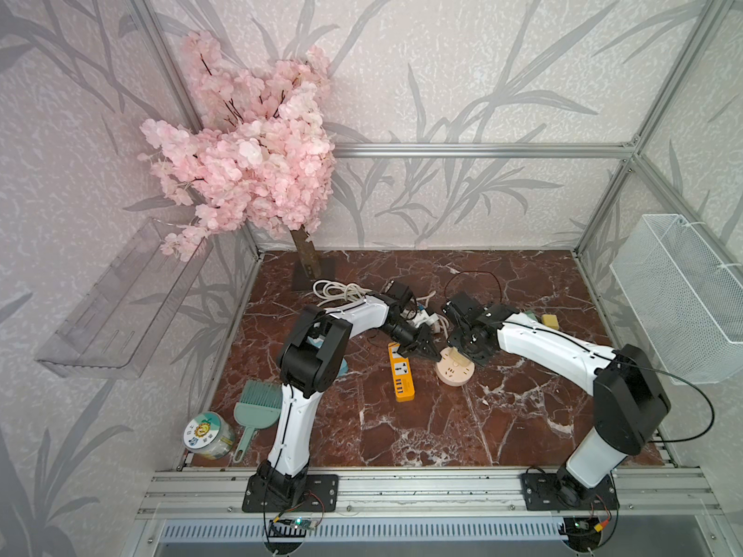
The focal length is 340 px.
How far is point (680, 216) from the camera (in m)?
0.790
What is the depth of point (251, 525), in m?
0.718
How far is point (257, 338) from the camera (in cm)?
100.6
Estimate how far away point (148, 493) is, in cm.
76.1
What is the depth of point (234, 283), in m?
1.146
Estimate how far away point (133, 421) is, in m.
0.723
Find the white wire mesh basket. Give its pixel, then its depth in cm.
(700, 320), 63.1 cm
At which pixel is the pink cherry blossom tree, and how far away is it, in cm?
(260, 157), 59.2 cm
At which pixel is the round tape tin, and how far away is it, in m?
(210, 435), 0.753 m
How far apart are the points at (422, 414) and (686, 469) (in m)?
0.643
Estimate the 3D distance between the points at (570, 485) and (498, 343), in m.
0.316
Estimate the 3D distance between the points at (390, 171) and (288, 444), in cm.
77.5
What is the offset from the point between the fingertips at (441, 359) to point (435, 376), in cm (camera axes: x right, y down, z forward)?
-1.1, 5.5, 3.3
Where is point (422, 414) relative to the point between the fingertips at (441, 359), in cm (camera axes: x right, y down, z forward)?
-5.0, 13.5, -2.4
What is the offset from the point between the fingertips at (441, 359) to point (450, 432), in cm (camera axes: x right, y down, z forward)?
1.7, 16.8, -5.4
